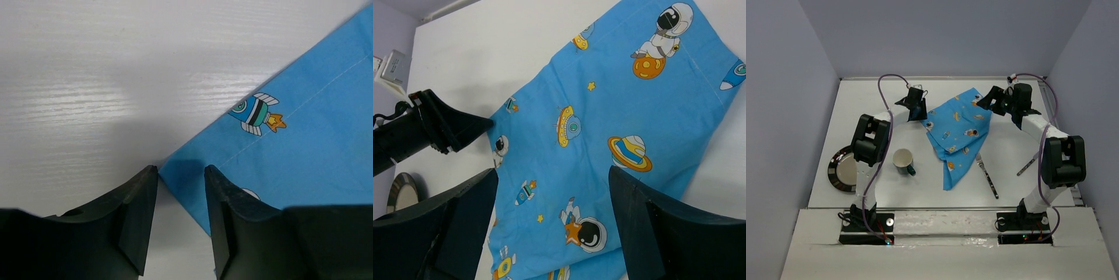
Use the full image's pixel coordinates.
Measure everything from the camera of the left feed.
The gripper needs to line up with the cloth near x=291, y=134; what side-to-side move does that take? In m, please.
About 0.075 m right, I think.

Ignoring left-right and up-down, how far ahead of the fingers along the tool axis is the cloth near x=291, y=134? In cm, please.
It's 1.9 cm.

